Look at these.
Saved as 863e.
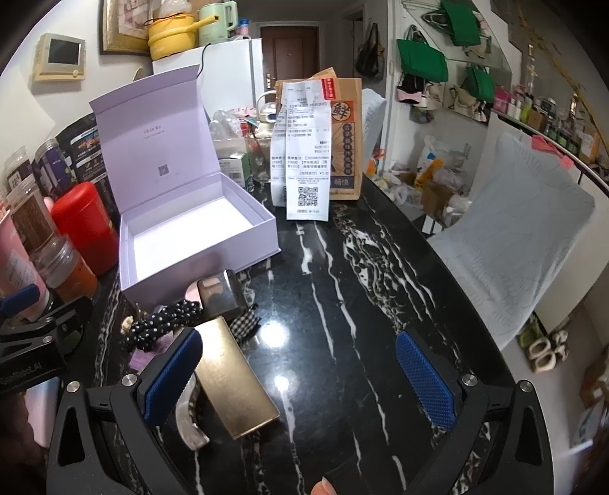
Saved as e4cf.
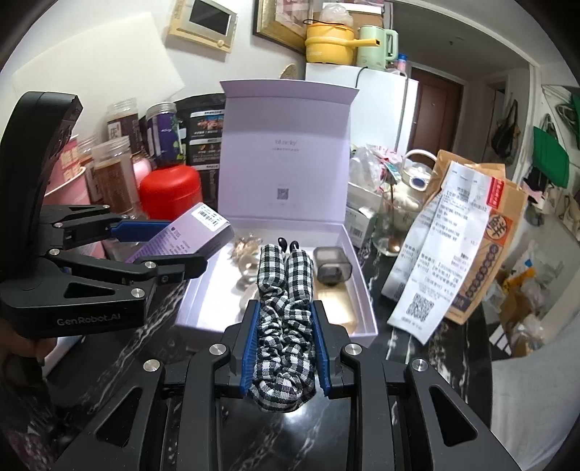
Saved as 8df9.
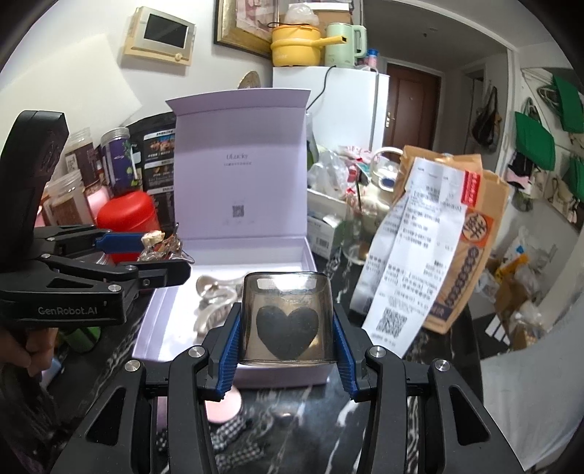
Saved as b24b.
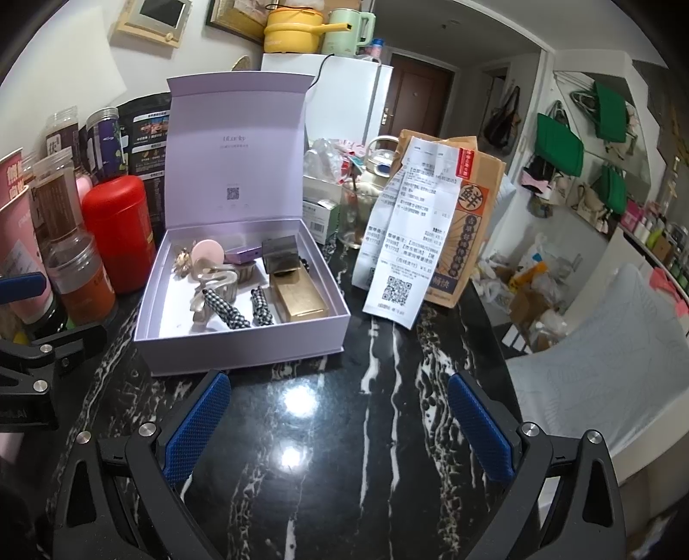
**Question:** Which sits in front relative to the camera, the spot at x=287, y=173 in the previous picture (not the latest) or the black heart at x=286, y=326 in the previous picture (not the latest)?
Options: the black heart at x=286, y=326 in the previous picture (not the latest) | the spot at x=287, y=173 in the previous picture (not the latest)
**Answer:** the black heart at x=286, y=326 in the previous picture (not the latest)

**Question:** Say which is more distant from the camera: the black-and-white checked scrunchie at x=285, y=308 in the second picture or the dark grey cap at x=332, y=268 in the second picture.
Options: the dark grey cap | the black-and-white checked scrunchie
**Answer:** the dark grey cap

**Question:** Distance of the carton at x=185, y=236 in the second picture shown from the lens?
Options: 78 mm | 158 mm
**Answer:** 158 mm

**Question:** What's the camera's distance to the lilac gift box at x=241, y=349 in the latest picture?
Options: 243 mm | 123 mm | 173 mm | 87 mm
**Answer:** 243 mm

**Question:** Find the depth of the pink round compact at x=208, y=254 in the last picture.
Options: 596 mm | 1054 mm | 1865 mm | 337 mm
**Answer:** 337 mm

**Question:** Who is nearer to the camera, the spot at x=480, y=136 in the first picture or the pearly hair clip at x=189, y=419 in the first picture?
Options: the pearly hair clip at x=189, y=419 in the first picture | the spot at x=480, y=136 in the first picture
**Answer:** the pearly hair clip at x=189, y=419 in the first picture

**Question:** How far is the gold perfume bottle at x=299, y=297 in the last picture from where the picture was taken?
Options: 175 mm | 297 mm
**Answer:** 297 mm

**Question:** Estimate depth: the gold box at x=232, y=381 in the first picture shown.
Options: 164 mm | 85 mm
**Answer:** 164 mm

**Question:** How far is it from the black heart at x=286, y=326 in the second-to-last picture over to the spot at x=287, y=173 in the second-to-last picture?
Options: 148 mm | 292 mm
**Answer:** 292 mm

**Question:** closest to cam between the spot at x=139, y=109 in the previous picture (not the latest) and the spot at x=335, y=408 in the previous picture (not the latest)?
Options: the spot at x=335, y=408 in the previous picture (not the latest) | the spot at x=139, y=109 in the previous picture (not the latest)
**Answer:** the spot at x=335, y=408 in the previous picture (not the latest)

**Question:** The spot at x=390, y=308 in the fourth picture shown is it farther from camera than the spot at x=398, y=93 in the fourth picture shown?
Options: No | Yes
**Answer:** No

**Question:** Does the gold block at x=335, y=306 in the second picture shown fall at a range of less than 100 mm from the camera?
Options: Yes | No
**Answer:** No

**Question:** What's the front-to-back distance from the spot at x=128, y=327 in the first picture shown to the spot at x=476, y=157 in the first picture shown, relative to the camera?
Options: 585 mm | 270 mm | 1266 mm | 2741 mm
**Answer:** 1266 mm

